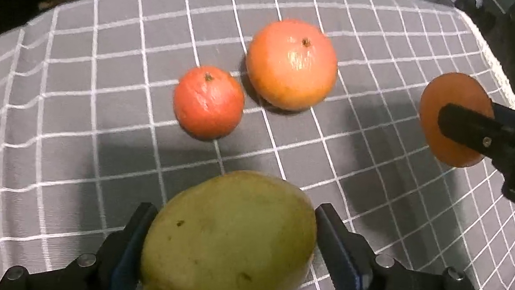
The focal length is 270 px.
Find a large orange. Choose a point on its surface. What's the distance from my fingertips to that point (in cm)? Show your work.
Where the fingertips would meet: pixel (233, 205), depth: about 13.1 cm
Large orange: pixel (290, 60), depth: about 16.0 cm
Ahead = object depth - fingertip depth = 16.0 - 13.1 = 2.9 cm
Right of the fingertips: about 3.5 cm
Down from the fingertips: about -8.1 cm
Straight-line distance = sqrt(ahead^2 + right^2 + down^2) = sqrt(2.9^2 + 3.5^2 + (-8.1)^2) = 9.3 cm
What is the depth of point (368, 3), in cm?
24.7
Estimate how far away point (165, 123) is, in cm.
18.1
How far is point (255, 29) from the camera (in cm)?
22.0
